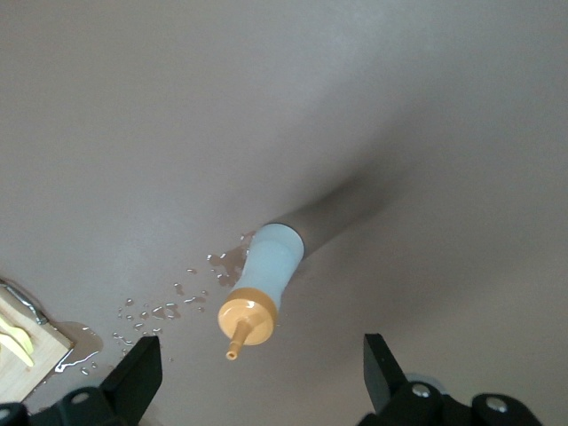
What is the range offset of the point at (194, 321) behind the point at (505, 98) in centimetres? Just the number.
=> 18.6
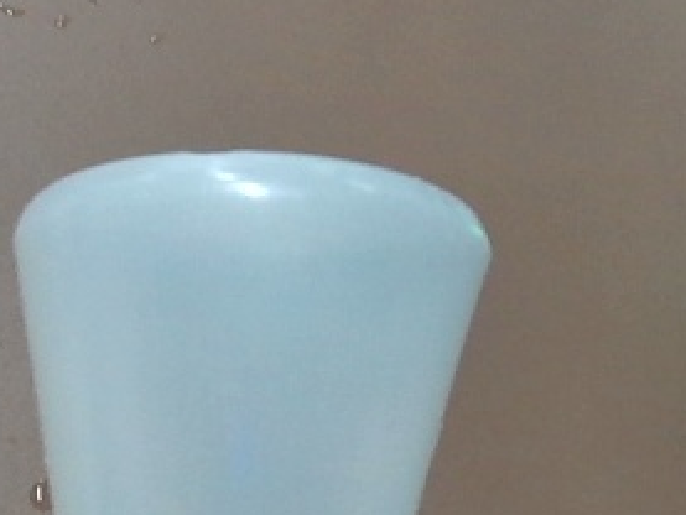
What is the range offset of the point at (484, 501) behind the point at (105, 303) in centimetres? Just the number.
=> 24.8
